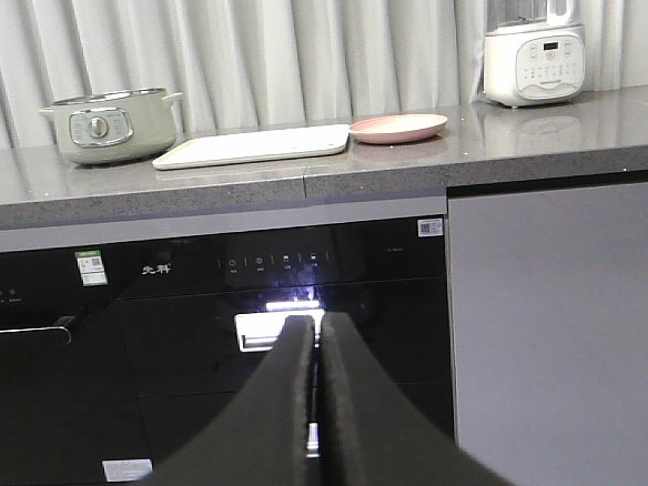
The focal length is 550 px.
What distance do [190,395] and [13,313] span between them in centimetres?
34.7

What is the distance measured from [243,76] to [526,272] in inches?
36.53

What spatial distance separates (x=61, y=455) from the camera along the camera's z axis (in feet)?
3.59

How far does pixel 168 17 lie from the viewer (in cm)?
145.1

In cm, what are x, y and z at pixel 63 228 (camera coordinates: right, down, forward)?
(-44.6, -2.6, 94.5)

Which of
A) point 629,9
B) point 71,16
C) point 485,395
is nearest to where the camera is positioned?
point 485,395

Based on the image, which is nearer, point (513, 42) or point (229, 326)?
point (229, 326)

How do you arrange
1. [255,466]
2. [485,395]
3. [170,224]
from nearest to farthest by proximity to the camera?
[255,466] < [170,224] < [485,395]

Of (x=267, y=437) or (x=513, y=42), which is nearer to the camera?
(x=267, y=437)

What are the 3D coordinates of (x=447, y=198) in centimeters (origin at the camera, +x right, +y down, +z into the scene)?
(20.2, -7.3, 89.7)

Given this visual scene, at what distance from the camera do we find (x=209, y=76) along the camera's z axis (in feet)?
4.89

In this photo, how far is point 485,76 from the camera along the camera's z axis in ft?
4.43

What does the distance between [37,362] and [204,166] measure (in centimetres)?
46.5

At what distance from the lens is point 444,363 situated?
3.311 feet

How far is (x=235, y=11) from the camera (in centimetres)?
141.8

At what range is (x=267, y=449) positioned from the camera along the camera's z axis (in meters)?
0.07

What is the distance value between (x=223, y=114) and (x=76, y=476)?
940 mm

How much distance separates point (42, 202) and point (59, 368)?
1.029ft

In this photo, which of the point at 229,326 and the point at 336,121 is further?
the point at 336,121

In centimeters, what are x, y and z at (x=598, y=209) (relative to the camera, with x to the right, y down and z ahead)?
(43.4, -5.4, 88.0)

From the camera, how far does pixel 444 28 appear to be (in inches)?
54.40

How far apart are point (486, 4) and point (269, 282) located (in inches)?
35.78

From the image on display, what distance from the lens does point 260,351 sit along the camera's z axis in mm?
994
